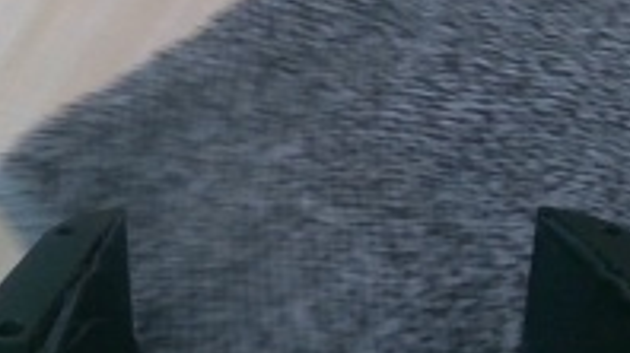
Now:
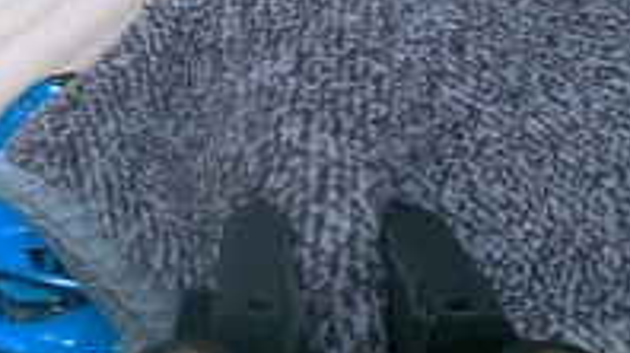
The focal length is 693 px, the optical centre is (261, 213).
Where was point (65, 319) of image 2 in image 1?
out of view
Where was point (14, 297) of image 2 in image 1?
out of view
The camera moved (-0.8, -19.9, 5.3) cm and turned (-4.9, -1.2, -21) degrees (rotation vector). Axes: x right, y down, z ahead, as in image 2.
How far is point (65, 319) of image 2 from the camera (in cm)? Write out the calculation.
Same point in image 1: out of view, so can't triangulate
Depth by eye ≈ 13.1 cm
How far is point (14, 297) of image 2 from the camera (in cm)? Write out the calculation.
Same point in image 1: out of view, so can't triangulate
Depth by eye ≈ 13.3 cm
